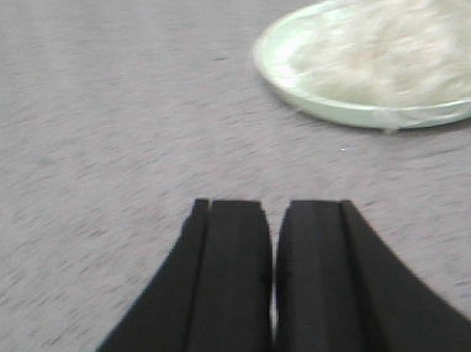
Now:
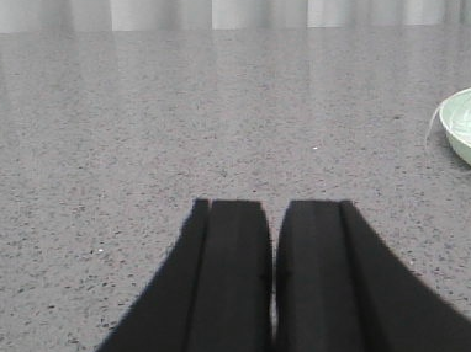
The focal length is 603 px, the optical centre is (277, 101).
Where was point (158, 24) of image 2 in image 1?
out of view
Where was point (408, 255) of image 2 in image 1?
hidden
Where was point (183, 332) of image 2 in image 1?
on the gripper
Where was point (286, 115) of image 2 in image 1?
[108, 76]
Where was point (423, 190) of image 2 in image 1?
[251, 140]
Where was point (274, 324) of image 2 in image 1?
on the gripper
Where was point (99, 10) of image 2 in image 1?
out of view
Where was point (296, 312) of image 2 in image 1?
on the gripper
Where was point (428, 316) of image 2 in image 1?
on the gripper
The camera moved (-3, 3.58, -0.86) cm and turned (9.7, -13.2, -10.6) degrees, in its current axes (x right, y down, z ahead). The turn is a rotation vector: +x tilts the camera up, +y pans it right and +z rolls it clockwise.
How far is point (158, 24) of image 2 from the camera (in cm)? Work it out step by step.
Match in image 1: out of view, so can't triangulate
Depth by eye ≈ 82.2 cm
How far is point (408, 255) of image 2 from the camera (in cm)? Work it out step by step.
Match in image 1: hidden, so can't triangulate
Depth by eye ≈ 29.8 cm
